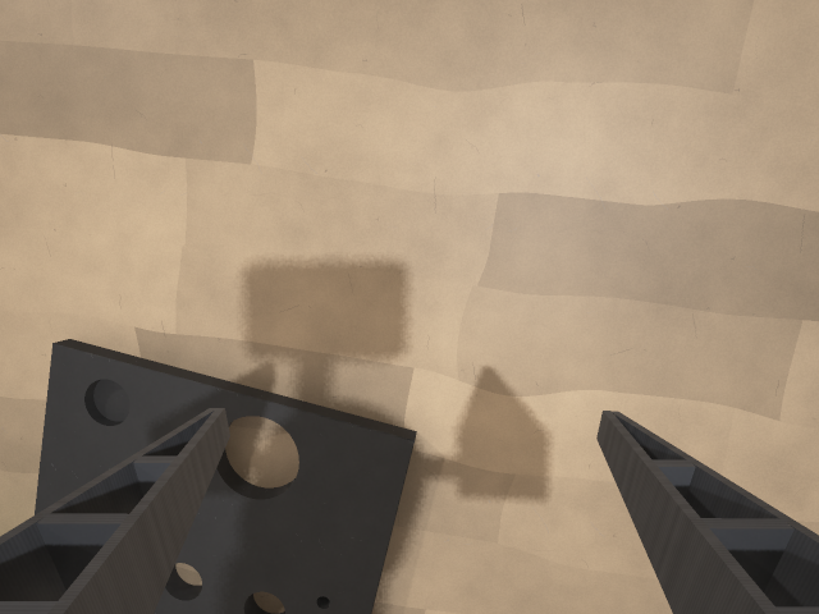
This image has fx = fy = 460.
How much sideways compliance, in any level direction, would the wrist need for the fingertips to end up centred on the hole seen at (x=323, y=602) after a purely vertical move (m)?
Approx. 0.144 meters
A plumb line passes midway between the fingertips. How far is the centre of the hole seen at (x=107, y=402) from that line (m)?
Approx. 0.163 meters
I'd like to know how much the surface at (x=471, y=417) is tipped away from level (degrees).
Approx. 0 degrees
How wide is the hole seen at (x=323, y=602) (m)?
Approx. 0.007 meters
